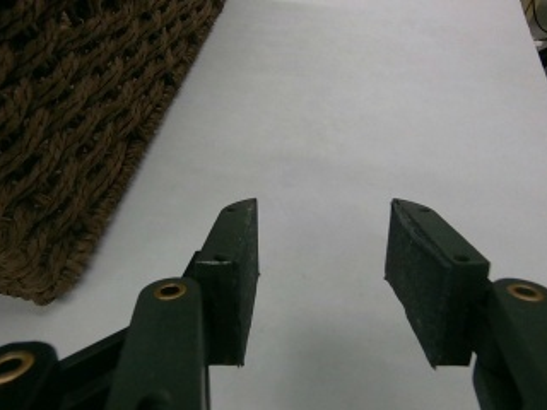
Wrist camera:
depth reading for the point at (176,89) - 21.0 centimetres
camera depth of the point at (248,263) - 8.7 centimetres
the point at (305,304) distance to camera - 13.7 centimetres
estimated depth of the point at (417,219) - 8.5 centimetres
